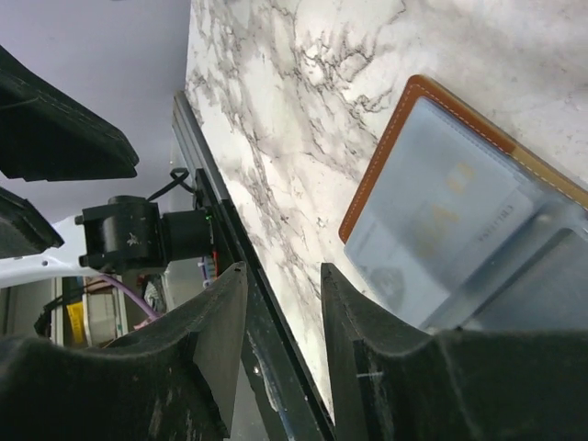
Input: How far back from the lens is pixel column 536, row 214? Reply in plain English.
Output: The distance between the camera and pixel column 536, row 214 comes out to 11.5cm.
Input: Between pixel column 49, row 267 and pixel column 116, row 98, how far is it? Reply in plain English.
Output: The distance of pixel column 116, row 98 from pixel column 49, row 267 is about 33.9cm.
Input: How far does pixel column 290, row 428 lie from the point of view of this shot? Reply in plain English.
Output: From the look of it, pixel column 290, row 428 is 34.0cm from the camera.
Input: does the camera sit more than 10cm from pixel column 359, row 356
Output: nope
